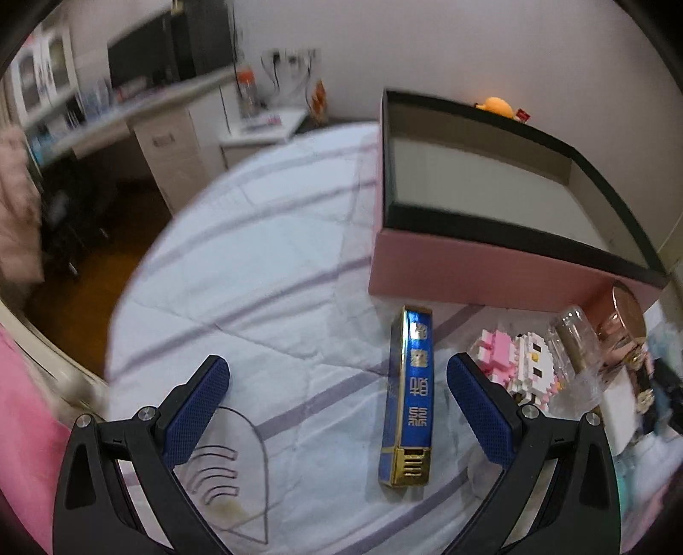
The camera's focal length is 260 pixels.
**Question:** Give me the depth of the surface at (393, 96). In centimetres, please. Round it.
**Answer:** Approx. 24 cm

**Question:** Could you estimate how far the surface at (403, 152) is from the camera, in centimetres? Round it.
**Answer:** Approx. 24 cm

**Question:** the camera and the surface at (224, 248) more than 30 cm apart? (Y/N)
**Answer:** N

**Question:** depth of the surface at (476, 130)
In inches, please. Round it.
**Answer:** Approx. 10 in

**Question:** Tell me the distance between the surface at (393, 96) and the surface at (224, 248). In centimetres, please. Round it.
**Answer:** Approx. 24 cm

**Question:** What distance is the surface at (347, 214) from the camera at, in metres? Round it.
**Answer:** Approx. 0.18 m

